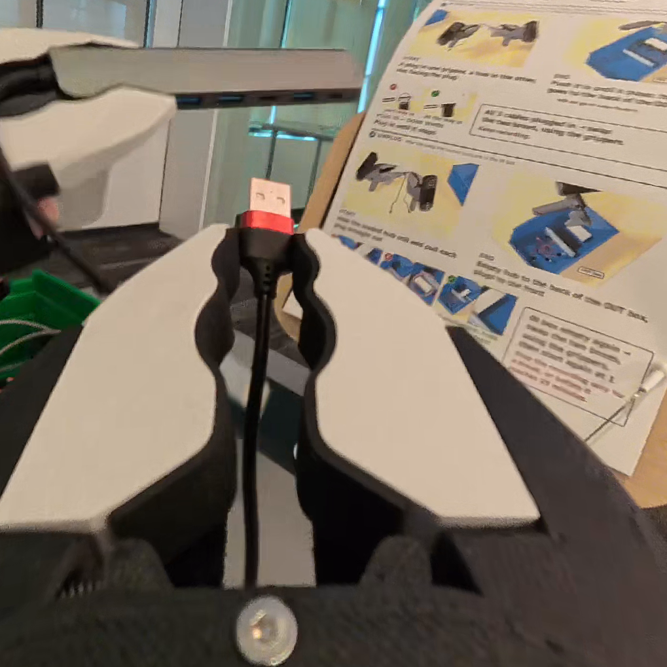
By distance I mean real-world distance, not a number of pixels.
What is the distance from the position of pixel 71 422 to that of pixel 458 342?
0.210 feet

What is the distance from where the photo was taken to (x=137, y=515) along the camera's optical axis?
0.066m

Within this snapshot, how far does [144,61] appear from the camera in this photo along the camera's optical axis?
0.181m

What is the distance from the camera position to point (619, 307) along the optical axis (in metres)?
0.386

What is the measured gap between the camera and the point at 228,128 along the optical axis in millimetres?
3523

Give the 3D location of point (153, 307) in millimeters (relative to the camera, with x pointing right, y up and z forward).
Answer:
(-35, 5, 97)

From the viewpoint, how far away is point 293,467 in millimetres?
523

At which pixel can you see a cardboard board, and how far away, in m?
(563,179), 0.403 m

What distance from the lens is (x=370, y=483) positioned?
2.84 inches

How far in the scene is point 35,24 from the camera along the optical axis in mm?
2433

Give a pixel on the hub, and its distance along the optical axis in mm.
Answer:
(209, 70), 190 mm

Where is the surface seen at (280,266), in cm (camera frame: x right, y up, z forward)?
(-1.5, 1.8, 13.3)

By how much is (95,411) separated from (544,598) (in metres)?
0.061

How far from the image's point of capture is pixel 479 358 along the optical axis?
0.305 feet
